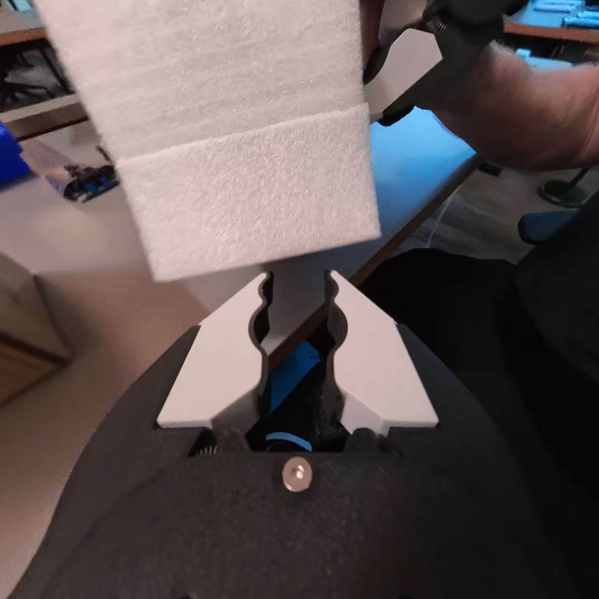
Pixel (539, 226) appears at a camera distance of 42 cm.
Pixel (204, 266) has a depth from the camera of 14 cm.
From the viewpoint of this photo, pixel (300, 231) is 13 cm away.
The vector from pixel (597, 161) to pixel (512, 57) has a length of 18 cm.
